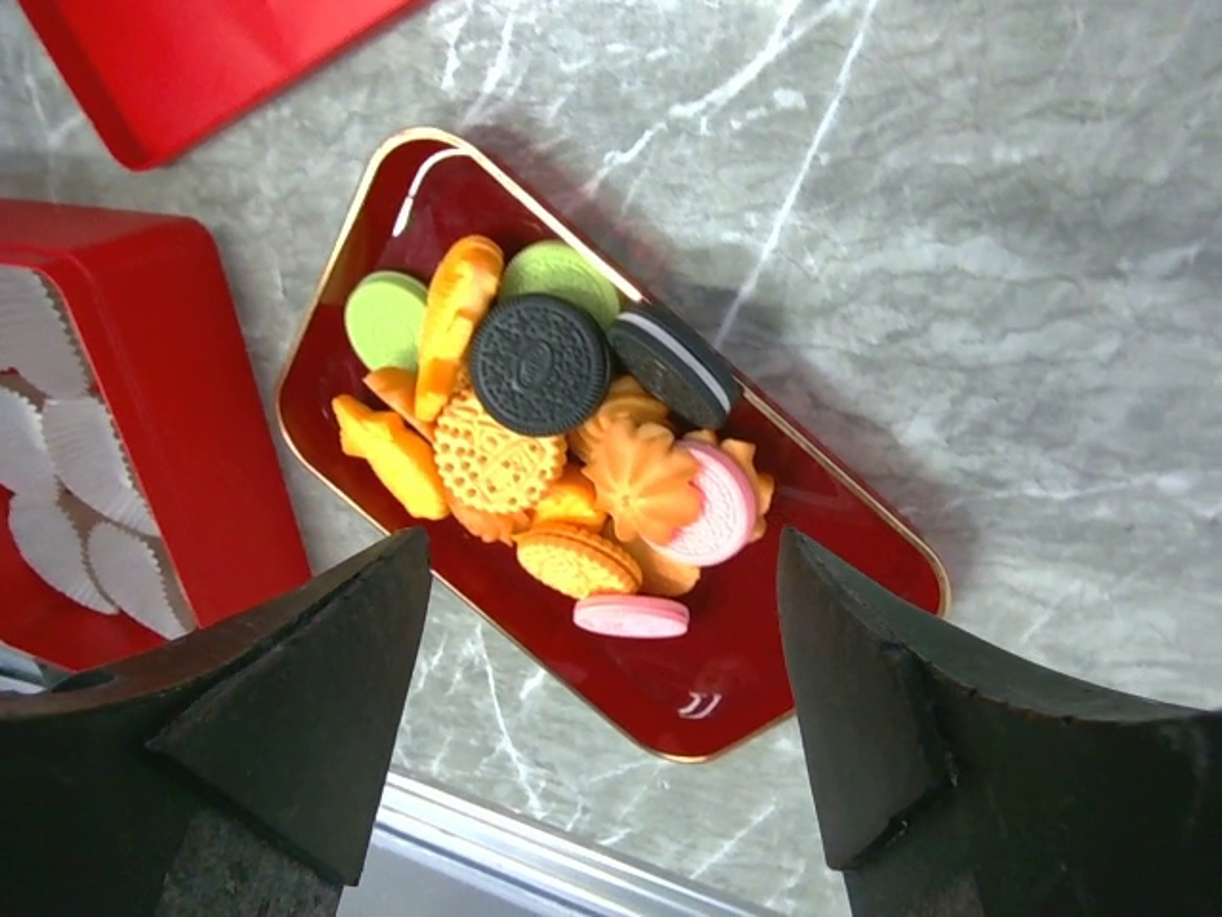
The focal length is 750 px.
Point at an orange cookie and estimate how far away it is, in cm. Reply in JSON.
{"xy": [499, 469], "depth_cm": 25.9}
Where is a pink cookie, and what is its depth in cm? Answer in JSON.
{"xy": [613, 616], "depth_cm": 28.5}
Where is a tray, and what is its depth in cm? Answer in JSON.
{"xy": [694, 696], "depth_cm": 33.1}
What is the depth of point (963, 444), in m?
0.233
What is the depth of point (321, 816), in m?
0.098
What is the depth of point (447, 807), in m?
0.467
